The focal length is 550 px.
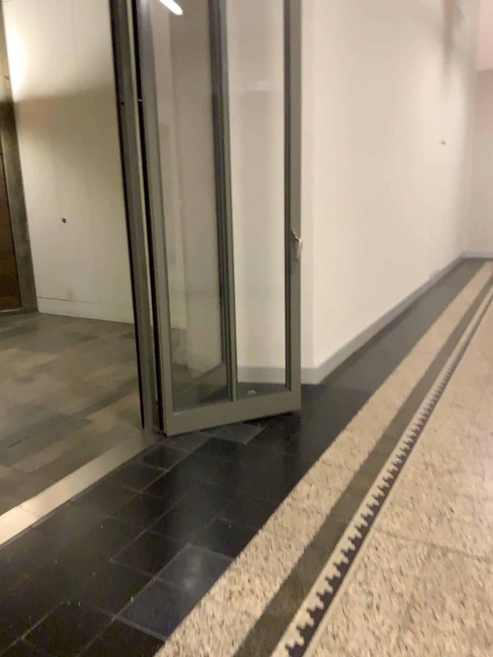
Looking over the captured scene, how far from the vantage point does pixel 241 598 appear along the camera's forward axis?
69.6 inches

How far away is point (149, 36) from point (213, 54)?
32 cm

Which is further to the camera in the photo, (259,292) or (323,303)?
(323,303)

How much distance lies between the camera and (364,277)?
459 centimetres

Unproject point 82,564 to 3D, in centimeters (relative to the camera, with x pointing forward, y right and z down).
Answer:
(194, -58, 87)

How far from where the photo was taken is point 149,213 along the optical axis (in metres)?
2.73

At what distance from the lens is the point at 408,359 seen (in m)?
4.09

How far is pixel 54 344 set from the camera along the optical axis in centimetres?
483

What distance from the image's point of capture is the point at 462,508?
7.31ft

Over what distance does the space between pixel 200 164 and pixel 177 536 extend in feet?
7.59

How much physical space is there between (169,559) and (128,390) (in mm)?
1820

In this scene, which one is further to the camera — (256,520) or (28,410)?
(28,410)

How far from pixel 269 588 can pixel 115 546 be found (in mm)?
607

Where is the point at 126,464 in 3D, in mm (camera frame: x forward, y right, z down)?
(2633, -577, 691)

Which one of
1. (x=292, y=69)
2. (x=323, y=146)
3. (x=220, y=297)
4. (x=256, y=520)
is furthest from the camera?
(x=323, y=146)

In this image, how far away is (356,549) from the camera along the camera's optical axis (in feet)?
6.55

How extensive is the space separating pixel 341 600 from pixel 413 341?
3.11 metres

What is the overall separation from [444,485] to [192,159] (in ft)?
7.94

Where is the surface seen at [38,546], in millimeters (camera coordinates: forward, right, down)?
(2045, -775, 844)

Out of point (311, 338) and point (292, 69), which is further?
point (311, 338)

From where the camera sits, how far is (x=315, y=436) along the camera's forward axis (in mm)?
2896

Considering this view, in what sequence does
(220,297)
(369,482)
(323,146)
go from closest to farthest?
(369,482), (220,297), (323,146)

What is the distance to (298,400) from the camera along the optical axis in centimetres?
322
